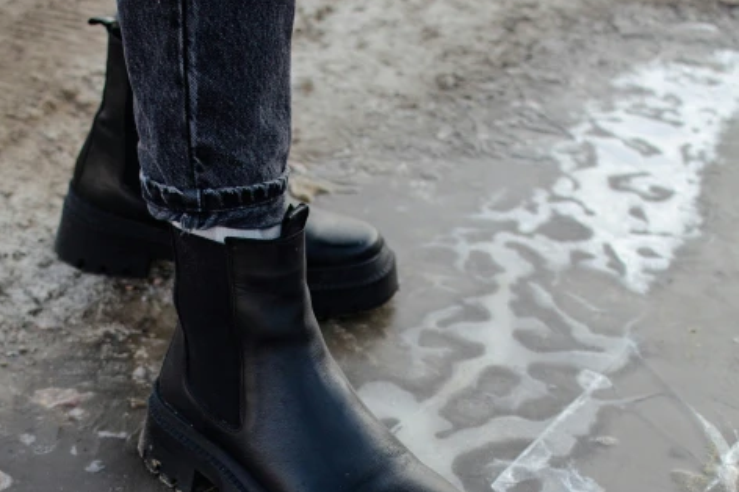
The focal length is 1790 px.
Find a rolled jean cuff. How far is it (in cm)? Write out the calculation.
Location: (218, 204)
Edge pixels: (147, 204), (285, 204)
Apparent size = 285 - 147 = 138 px
True size ≈ 10.3 cm
Distance = focal length * true size / apparent size = 1790 * 10.3 / 138 = 133.6 cm
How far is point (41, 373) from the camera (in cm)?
163.6
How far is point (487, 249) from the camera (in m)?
1.891
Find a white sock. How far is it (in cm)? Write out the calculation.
Location: (234, 232)
Edge pixels: (174, 226), (279, 234)
Apparent size = sqrt((279 - 174)^2 + (234 - 226)^2) = 105 px
True size ≈ 8.0 cm
Distance = focal length * true size / apparent size = 1790 * 8.0 / 105 = 136.4 cm
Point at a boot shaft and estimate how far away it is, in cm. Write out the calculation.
Location: (235, 317)
Edge pixels: (198, 403), (291, 209)
Apparent size = sqrt((291 - 198)^2 + (403 - 209)^2) = 215 px
True size ≈ 16.8 cm
Distance = focal length * true size / apparent size = 1790 * 16.8 / 215 = 139.9 cm
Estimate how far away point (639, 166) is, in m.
2.075
